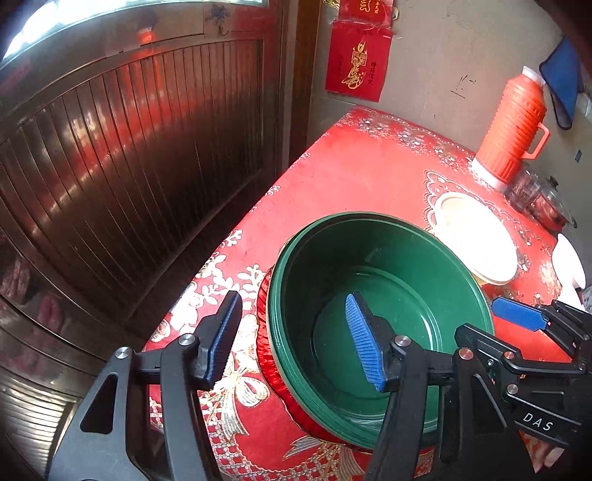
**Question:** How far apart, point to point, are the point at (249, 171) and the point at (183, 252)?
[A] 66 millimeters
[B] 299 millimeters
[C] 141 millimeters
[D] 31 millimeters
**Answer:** B

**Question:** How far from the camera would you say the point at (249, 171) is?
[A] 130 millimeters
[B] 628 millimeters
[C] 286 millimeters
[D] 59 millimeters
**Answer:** B

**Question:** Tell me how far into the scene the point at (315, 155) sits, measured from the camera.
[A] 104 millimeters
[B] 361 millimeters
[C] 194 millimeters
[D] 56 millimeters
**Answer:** B

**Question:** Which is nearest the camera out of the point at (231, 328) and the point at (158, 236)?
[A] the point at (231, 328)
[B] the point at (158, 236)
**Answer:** A

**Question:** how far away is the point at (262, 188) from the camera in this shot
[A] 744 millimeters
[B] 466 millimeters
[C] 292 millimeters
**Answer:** A

